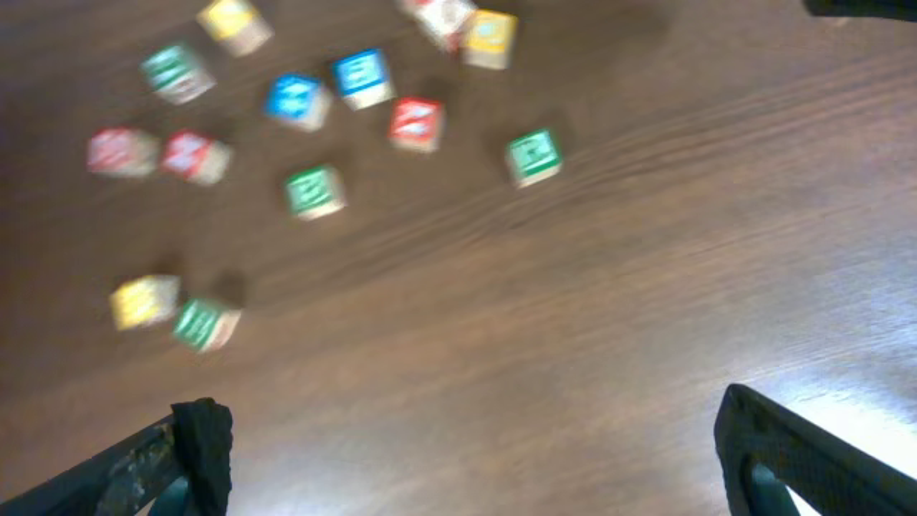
**Question:** Does a 1.8 cm opening suffice to grasp the blue-faced cube at 361,70 across its width? (Y/N)
**Answer:** N.

**Question:** From the camera, how far is the yellow-faced cube at 492,33, in centimetres? Tell me briefly.
**Answer:** Close to 35.5 cm.

**Question:** Tell me the distance from the camera to the blue-faced cube at 361,70. Report lengths in centimetres. Tell me briefly.
**Answer:** I'd estimate 36.4 cm.

